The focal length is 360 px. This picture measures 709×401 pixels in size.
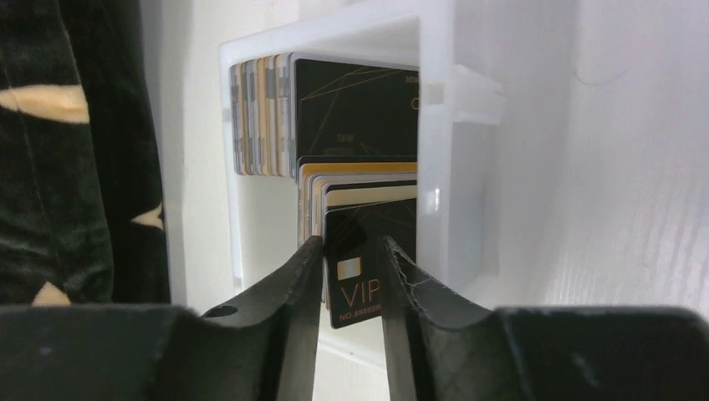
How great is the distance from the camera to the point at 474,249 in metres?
0.189

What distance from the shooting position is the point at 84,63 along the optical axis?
30.1cm

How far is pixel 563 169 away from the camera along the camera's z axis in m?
0.164

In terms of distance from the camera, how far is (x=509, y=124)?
17.5 centimetres

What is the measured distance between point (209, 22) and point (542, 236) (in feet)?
0.985

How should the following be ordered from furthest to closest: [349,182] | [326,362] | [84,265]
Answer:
[84,265], [326,362], [349,182]

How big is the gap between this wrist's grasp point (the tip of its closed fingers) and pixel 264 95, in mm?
71

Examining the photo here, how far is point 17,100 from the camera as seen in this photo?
264 millimetres

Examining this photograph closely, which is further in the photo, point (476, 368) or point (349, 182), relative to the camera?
point (349, 182)

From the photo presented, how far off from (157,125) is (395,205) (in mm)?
326

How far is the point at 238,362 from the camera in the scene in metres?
0.050

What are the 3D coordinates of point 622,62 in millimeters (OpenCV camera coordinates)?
(110, -57, 146)

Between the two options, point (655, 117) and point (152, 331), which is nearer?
point (152, 331)

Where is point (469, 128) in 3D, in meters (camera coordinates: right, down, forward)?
(0.058, -0.036, 0.178)

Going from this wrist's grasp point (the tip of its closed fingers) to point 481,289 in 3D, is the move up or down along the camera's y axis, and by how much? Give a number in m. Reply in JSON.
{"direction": "down", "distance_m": 0.030}

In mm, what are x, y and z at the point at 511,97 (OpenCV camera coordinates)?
(76, -50, 173)

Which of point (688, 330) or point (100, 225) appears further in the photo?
point (100, 225)

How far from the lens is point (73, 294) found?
329 millimetres

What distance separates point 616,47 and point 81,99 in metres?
0.354

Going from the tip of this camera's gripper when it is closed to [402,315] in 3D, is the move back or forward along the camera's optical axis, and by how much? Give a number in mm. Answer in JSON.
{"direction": "back", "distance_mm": 77}

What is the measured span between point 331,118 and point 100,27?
11.98 inches

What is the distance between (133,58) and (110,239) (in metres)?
0.184

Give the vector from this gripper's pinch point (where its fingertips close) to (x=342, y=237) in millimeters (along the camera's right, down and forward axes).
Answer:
(-2, -3, -10)

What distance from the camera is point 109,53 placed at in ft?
1.088

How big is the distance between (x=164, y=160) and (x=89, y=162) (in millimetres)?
79

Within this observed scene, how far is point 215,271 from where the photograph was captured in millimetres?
349

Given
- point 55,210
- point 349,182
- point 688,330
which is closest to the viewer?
point 688,330
